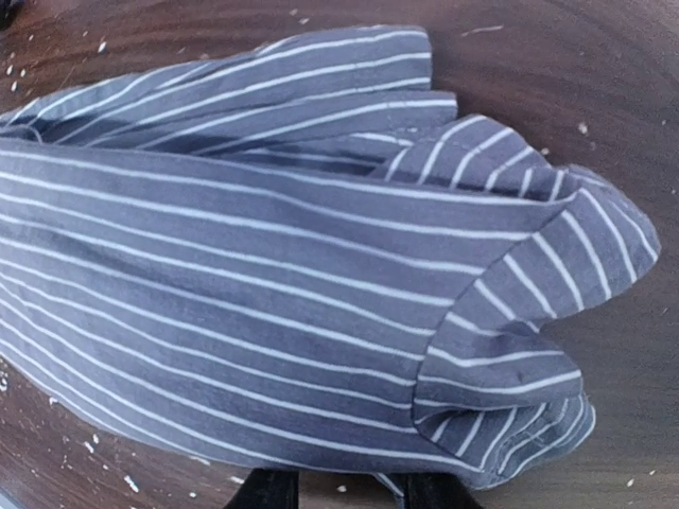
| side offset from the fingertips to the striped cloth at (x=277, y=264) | Left: 1.7 cm. |
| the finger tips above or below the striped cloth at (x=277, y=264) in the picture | Below. |
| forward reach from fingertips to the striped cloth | 1.0 cm. |
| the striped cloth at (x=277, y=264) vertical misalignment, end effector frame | Up: 5.2 cm. |
